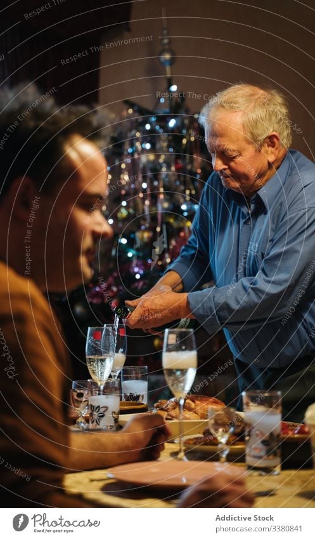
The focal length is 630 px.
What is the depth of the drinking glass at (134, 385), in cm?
192.4
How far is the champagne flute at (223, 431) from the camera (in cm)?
129.2
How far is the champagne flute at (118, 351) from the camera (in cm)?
194.1
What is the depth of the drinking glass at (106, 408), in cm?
140.9
